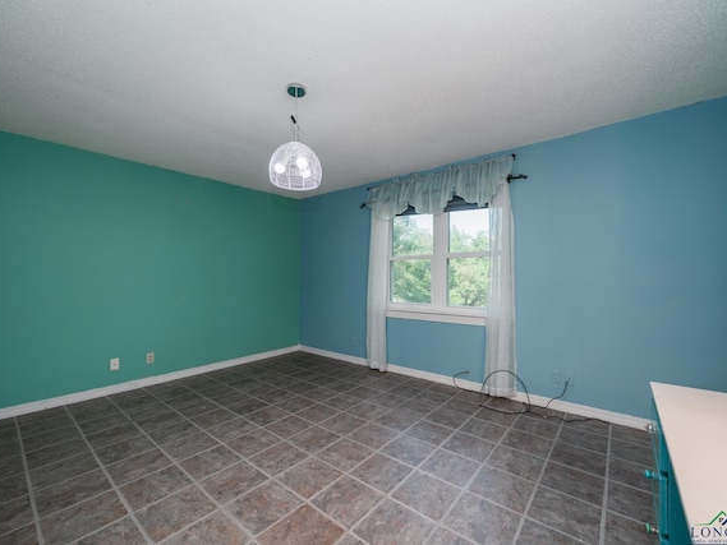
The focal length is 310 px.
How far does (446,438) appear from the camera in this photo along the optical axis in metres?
2.26

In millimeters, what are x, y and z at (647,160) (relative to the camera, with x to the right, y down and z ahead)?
(2172, -860, 2313)

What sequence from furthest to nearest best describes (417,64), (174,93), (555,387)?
(555,387)
(174,93)
(417,64)

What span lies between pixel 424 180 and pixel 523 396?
2419 mm

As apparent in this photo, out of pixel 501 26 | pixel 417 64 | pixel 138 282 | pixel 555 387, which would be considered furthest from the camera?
pixel 138 282

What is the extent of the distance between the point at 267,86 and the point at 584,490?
3061 mm

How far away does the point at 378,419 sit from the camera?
8.45ft

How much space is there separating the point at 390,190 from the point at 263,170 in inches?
59.4

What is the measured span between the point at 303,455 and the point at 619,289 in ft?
8.82

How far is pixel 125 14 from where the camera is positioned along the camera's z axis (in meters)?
1.47

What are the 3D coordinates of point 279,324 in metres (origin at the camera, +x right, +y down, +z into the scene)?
(-1.27, 0.79, 4.67)

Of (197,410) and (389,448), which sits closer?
(389,448)

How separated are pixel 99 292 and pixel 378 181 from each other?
3274mm

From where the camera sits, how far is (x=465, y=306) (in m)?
3.32

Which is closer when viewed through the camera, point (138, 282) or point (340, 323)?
point (138, 282)

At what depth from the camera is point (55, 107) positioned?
2.28 m

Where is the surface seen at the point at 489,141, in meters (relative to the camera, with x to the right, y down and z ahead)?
(1.16, -1.20, 2.78)

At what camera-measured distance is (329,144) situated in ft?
9.51

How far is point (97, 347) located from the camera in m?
3.08

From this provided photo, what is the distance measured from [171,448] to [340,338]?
2486mm

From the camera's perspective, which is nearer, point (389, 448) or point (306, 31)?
point (306, 31)

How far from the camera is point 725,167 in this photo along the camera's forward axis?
80.9 inches

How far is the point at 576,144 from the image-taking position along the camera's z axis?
2.60 m
